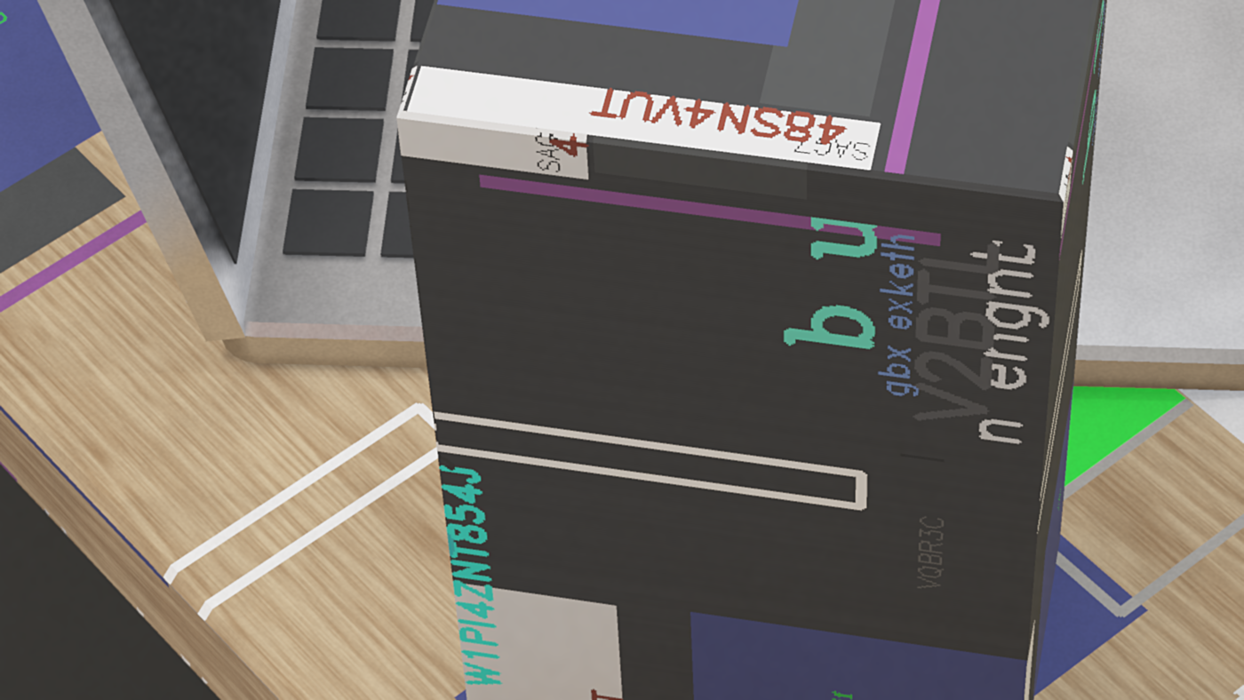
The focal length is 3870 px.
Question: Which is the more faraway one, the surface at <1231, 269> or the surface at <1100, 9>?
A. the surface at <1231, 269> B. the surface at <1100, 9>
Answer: A

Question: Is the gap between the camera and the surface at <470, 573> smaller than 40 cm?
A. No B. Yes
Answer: A

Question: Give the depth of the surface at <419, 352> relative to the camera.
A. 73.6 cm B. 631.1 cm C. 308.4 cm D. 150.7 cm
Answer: A

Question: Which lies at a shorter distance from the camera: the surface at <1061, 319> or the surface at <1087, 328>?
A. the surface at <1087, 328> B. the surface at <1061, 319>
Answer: B

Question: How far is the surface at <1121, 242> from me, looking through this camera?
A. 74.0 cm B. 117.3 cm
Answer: A

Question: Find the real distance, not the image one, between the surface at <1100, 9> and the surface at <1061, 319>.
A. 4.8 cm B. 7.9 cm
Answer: A

